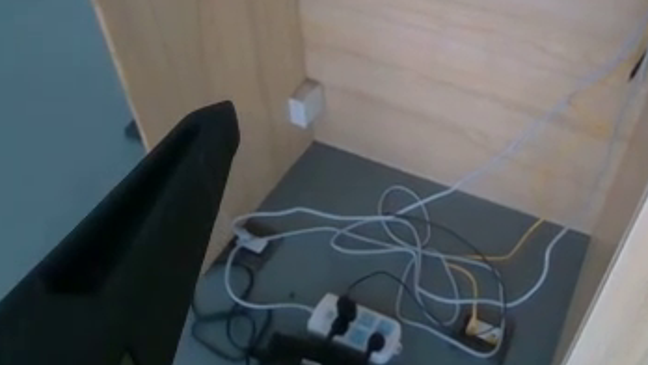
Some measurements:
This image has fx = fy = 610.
Operator: What's the camera depth reading for the spot at pixel (365,364) (m)?
Robot: About 1.1 metres.
Operator: What's the camera depth reading for the power strip at (351,330) (m)?
Robot: About 1.2 metres.
Operator: What's the camera depth reading for the spot at pixel (84,135) (m)?
Robot: About 1.5 metres.
Operator: What's the camera depth reading for the spot at pixel (291,49) (m)?
Robot: About 1.3 metres.
Operator: What's the camera depth reading for the spot at pixel (207,310) (m)?
Robot: About 1.3 metres.
Operator: What's the camera depth reading for the spot at pixel (319,229) (m)?
Robot: About 1.4 metres.
Operator: How far off is the spot at pixel (347,172) from whoever took this picture (m)?
Robot: About 1.5 metres.
